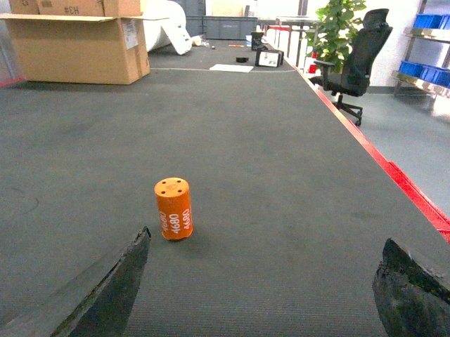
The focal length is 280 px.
Operator: Am I right that the orange cap at x=174, y=208 is wider than 0.08 metres? Return a boolean.
Robot: false
Operator: How long is the orange cap at x=174, y=208 please? Round it. Tell me briefly.
Robot: 0.09 metres end to end.
